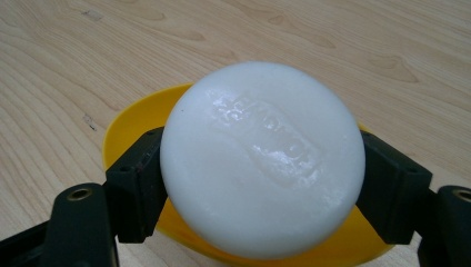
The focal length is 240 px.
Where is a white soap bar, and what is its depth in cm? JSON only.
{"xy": [262, 152], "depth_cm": 6.8}
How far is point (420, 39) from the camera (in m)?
0.203
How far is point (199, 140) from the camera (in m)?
0.070
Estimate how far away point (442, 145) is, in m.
0.158
